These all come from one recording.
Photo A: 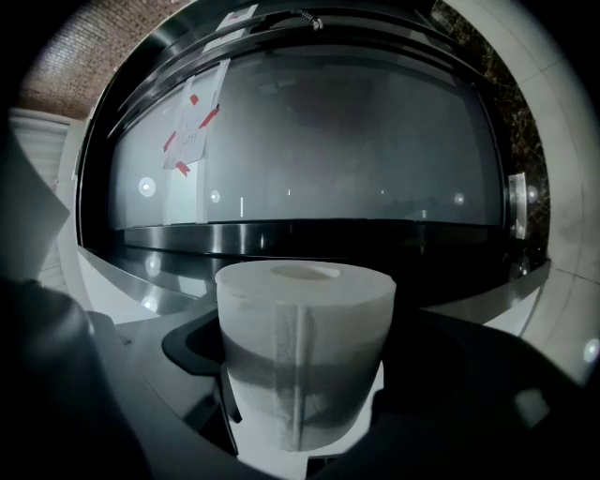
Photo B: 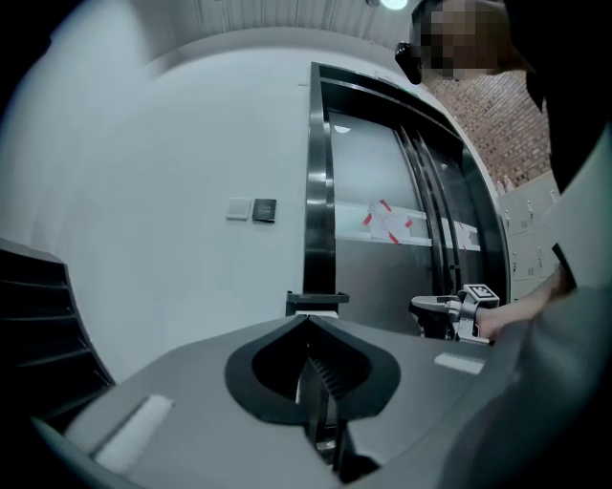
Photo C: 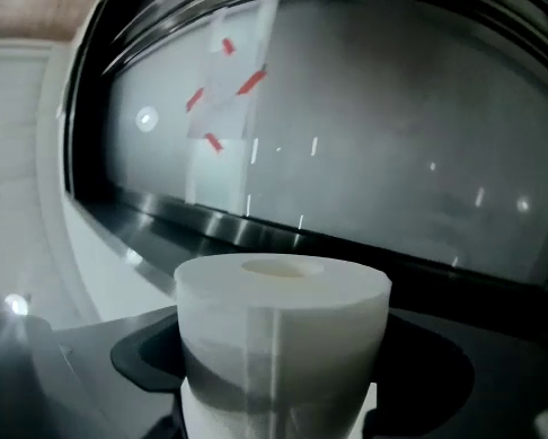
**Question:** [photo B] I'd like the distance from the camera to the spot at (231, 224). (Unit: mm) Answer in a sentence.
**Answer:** Seen from the camera, the spot at (231, 224) lies at a depth of 508 mm.

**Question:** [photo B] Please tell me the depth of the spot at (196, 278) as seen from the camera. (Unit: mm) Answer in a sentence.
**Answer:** The spot at (196, 278) lies at roughly 449 mm from the camera.

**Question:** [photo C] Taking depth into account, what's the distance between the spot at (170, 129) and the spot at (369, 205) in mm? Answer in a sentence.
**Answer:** The estimated distance from the spot at (369, 205) to the spot at (170, 129) is 689 mm.

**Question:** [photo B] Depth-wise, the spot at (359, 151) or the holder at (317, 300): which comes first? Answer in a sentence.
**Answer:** Of the spot at (359, 151) and the holder at (317, 300), the shallower in depth is the holder at (317, 300).

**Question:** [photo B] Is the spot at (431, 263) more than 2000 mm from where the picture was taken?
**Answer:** no

